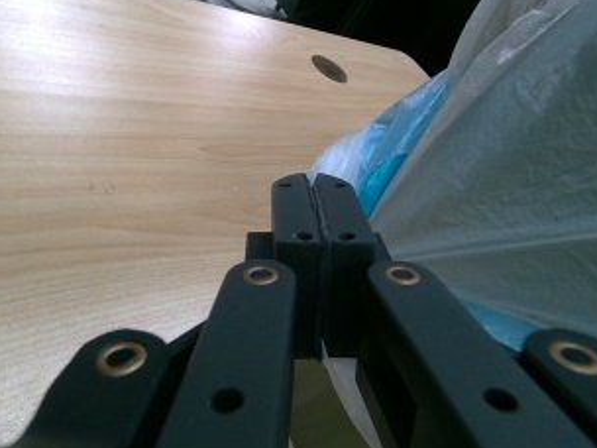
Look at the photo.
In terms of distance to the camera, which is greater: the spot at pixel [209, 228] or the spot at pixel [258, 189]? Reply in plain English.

The spot at pixel [258, 189], it's more distant.

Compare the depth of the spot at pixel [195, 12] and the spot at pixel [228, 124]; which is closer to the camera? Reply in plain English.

the spot at pixel [228, 124]

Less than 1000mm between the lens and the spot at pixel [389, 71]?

Yes.

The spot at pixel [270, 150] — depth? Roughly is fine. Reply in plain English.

That's 334mm.

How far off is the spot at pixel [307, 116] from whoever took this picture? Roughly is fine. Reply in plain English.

It's 396mm away.

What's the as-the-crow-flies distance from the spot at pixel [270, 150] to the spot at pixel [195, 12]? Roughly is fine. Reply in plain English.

188mm or so.

